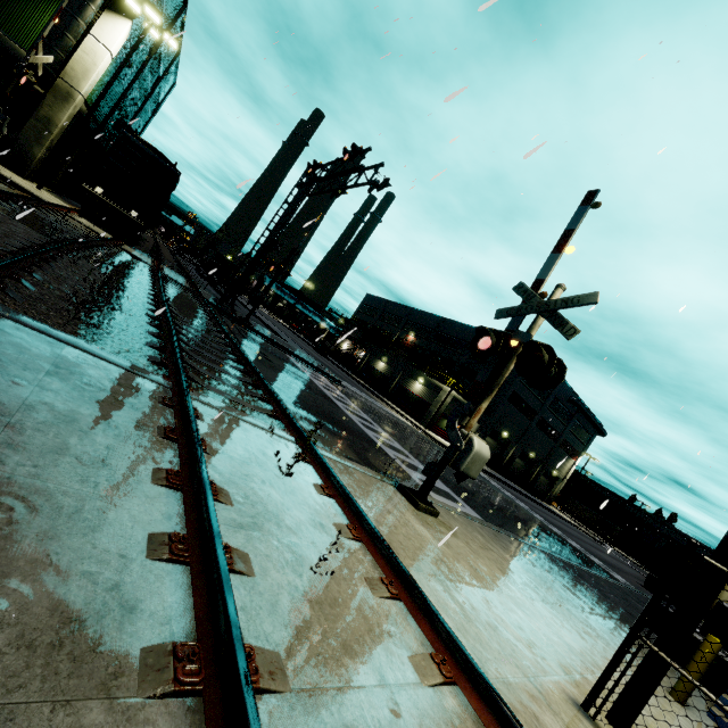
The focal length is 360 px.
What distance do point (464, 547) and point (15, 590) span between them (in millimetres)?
6324

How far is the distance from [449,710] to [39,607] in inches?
103

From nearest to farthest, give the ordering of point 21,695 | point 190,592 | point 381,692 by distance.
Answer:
point 21,695, point 190,592, point 381,692

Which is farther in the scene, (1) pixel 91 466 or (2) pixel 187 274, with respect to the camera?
(2) pixel 187 274

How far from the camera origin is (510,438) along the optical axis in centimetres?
4581

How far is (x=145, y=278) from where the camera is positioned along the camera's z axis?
12984mm

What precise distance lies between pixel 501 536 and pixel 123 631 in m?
9.70

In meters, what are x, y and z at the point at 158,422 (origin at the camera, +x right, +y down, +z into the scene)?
(-2.11, 0.60, 3.75)

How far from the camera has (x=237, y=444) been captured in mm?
4473

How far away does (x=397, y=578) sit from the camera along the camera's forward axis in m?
3.62

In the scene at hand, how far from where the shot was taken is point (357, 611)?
2924 mm

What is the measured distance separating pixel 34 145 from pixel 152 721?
24.7 m

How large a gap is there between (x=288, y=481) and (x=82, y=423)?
2198 mm

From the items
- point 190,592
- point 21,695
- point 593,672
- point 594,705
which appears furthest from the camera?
point 593,672

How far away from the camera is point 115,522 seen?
2246mm

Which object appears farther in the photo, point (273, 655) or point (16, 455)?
point (16, 455)

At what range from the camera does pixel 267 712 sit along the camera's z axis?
1.77m

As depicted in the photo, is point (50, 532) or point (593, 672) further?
point (593, 672)

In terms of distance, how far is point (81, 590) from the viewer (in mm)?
1751

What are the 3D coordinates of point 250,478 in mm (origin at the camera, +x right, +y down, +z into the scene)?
(-1205, 1218, 3877)

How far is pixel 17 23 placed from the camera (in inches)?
632

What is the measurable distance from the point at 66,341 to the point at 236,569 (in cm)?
338

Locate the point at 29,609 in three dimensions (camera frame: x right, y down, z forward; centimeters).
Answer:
(-143, 104, 155)
